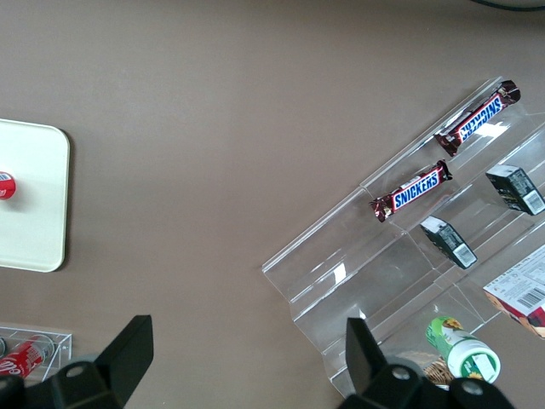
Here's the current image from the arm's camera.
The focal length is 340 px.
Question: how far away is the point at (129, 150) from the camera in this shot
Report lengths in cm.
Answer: Close to 59.4 centimeters.

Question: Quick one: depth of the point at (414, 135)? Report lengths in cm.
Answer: It's roughly 58.6 centimeters from the lens.

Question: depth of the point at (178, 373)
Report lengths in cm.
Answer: Roughly 64.6 centimeters from the viewpoint.

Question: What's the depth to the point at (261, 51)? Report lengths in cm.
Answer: Roughly 56.7 centimeters.

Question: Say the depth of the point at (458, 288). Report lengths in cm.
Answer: That's 59.5 centimeters.

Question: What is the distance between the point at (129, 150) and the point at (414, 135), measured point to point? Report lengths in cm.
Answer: Roughly 49.6 centimeters.

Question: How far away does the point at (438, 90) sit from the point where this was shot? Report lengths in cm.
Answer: Looks like 57.8 centimeters.

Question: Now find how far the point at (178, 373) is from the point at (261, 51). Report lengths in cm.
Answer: Looks like 60.6 centimeters.

